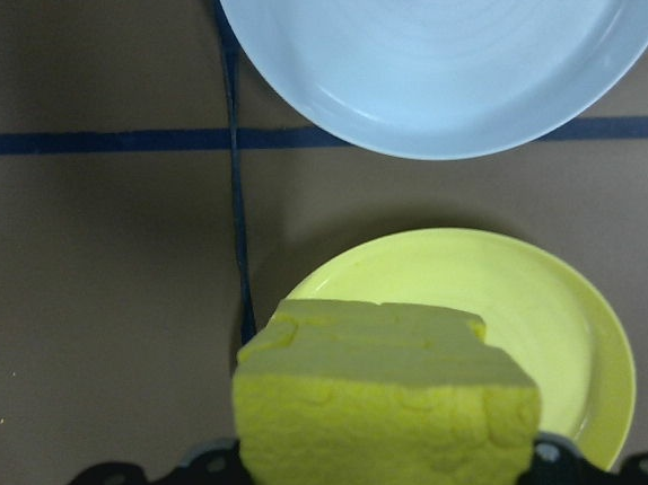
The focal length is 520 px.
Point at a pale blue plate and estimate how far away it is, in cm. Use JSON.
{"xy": [443, 58], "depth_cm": 22.9}
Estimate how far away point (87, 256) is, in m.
0.27
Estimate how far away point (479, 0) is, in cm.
22.3
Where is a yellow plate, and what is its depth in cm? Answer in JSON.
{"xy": [533, 319], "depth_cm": 26.3}
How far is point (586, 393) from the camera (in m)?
0.27
